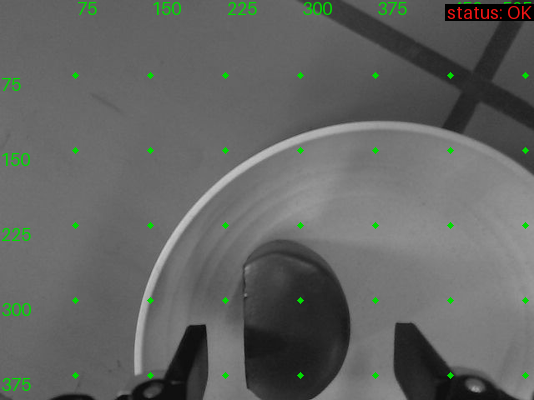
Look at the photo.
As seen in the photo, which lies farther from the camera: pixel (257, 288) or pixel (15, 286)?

pixel (15, 286)

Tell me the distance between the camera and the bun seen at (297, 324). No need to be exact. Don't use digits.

one hundred fifty-four millimetres

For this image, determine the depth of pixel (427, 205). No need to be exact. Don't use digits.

one hundred seventy-six millimetres

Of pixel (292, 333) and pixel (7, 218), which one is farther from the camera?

pixel (7, 218)

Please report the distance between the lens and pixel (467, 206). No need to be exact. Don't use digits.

one hundred seventy-four millimetres

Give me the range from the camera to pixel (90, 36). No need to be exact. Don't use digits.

one hundred seventy-five millimetres

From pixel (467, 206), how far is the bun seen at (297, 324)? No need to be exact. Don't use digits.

ninety-three millimetres

